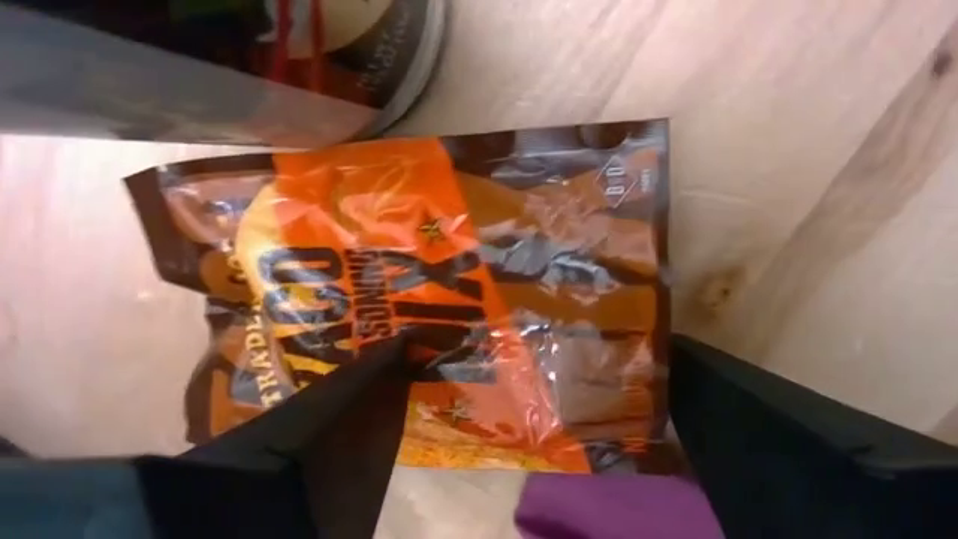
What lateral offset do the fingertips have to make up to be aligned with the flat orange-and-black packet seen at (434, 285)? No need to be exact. Left: 2 cm.
